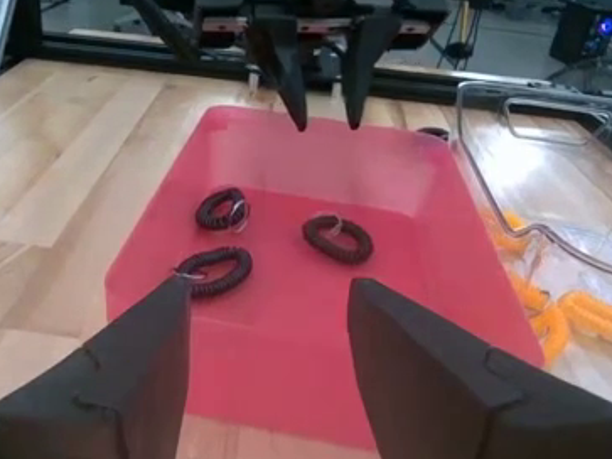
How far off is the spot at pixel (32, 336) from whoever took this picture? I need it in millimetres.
287 millimetres.
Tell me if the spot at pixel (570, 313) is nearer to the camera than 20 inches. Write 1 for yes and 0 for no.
1
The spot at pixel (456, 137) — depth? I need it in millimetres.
646 millimetres.
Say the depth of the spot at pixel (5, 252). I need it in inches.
13.4 inches.
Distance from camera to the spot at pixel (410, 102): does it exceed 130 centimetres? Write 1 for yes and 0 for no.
0
